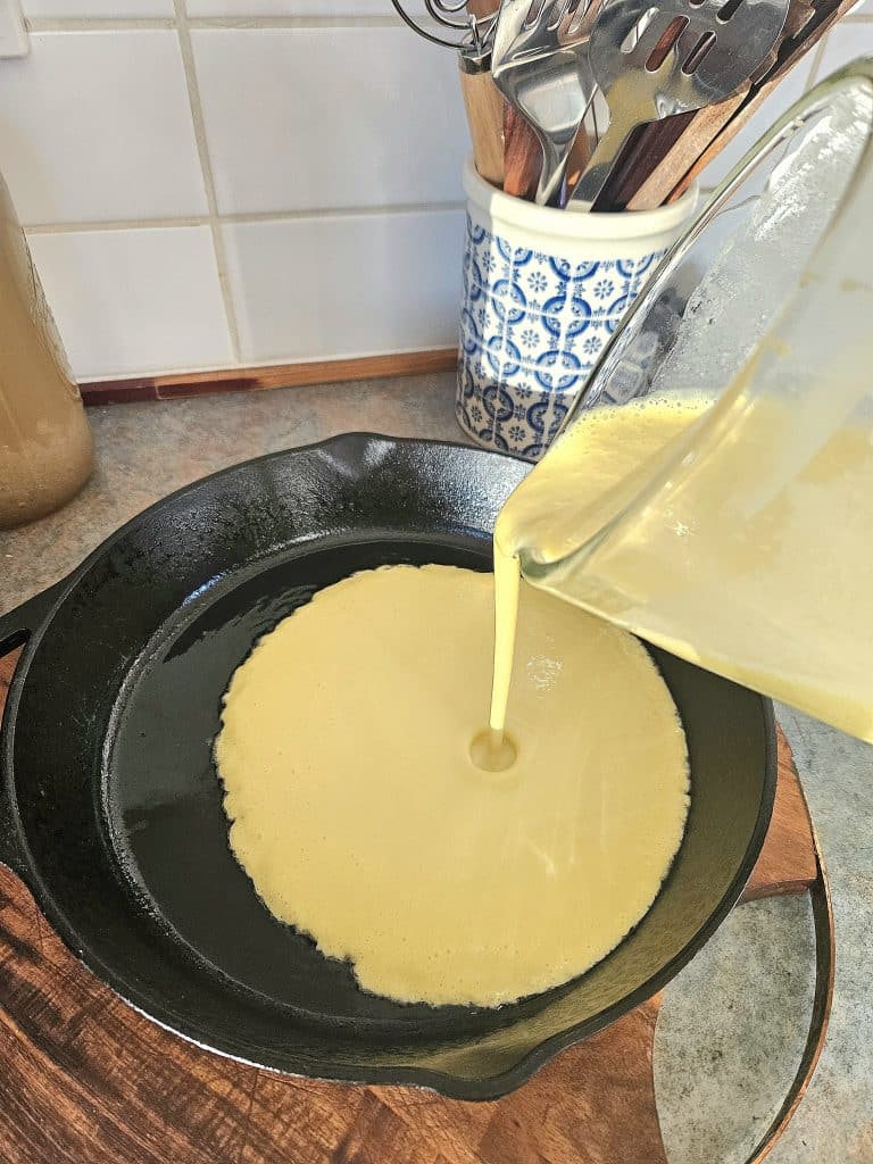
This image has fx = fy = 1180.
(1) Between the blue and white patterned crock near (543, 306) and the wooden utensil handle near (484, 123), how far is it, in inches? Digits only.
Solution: 4.7
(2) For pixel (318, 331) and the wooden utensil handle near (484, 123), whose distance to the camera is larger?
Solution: pixel (318, 331)
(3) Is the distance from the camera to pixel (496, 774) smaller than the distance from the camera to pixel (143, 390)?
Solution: Yes
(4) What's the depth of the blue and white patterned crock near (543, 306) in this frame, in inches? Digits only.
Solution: 30.1
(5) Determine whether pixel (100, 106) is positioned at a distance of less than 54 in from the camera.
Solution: Yes
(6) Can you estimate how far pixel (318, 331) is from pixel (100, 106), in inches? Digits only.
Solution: 9.1
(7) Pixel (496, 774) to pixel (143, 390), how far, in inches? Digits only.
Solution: 16.6
